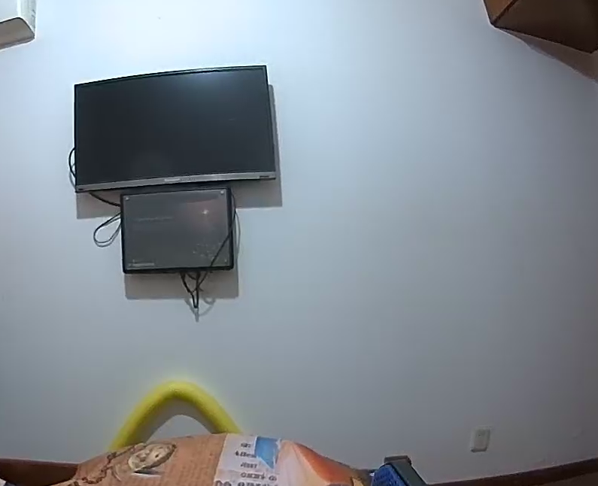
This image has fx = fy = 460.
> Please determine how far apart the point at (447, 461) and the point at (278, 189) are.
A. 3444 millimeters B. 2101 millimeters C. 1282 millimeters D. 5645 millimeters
C
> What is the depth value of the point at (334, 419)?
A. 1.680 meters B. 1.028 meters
A
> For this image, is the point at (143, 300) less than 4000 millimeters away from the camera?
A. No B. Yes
B
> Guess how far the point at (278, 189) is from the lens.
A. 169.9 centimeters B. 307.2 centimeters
A
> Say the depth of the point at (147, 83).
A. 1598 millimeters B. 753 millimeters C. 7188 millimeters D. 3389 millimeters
A
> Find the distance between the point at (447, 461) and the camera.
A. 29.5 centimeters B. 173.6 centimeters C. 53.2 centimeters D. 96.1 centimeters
B
